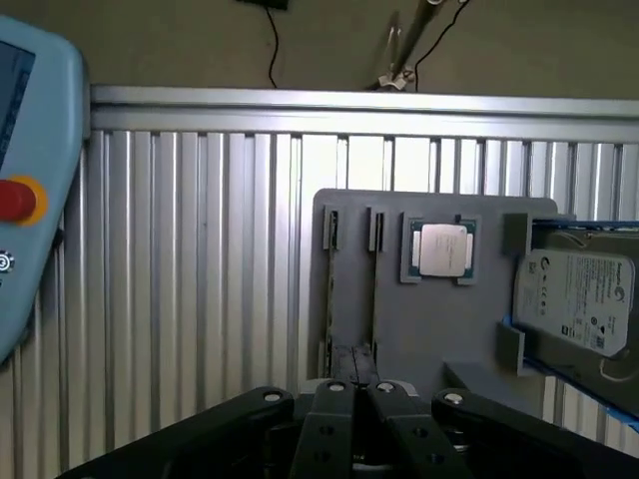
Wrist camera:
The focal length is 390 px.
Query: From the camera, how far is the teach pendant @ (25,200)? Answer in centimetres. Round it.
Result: Depth: 28 centimetres.
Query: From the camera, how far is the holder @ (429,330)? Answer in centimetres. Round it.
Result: Depth: 33 centimetres.
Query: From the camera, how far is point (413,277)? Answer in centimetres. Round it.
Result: Depth: 32 centimetres.
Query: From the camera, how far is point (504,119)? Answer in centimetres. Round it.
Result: Depth: 34 centimetres.
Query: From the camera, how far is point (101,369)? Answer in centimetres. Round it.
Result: Depth: 34 centimetres.
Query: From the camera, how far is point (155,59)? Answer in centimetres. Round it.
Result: Depth: 117 centimetres.
